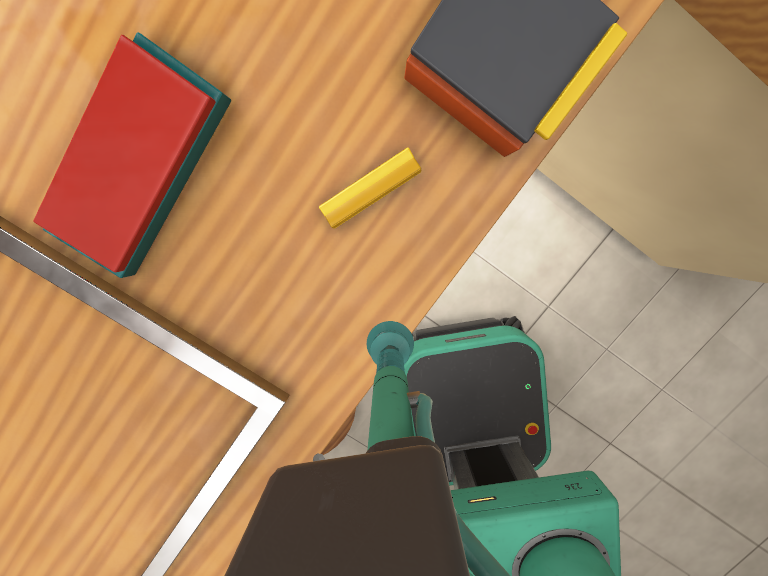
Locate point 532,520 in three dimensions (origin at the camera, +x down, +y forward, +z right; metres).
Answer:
(0.401, 0.567, 0.256)

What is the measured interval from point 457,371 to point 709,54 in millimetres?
917

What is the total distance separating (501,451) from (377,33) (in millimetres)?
1198

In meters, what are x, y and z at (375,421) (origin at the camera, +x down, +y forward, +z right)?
(0.053, 0.130, -0.003)

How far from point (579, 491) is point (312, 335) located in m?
0.569

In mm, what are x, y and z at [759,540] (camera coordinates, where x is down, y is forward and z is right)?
(1202, 1567, 1787)

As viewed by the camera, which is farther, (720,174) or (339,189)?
(720,174)

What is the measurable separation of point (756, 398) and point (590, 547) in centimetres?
152.0

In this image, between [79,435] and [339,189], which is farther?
[79,435]

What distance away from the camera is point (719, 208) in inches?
29.56

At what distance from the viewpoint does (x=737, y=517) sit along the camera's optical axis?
1541 millimetres

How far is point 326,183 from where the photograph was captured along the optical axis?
350 millimetres

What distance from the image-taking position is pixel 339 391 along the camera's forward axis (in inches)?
15.71

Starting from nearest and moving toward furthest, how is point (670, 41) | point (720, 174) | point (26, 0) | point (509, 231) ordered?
point (26, 0) < point (670, 41) < point (720, 174) < point (509, 231)

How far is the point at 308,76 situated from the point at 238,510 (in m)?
0.529

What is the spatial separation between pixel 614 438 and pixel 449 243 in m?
1.616

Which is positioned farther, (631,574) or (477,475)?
(631,574)

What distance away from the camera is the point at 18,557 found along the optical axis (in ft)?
1.481

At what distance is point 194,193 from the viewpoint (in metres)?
0.352

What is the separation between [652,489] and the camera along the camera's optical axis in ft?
4.959

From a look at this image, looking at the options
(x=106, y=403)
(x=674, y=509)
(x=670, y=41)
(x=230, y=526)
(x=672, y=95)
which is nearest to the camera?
(x=106, y=403)

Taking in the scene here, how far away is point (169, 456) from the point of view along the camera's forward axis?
418 millimetres

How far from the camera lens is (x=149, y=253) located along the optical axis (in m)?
0.366
